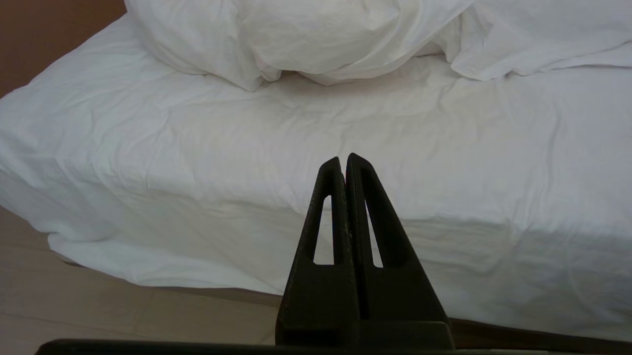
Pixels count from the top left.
Question: What's the distance from my viewpoint to the spot at pixel (95,171) (mm)?
Answer: 506 mm.

Question: How far does the camera sit from the spot at pixel (163,97) (mm)?
Answer: 576 mm.

Question: Check: the spot at pixel (92,52) nearer than 1400 mm to camera?
Answer: Yep.

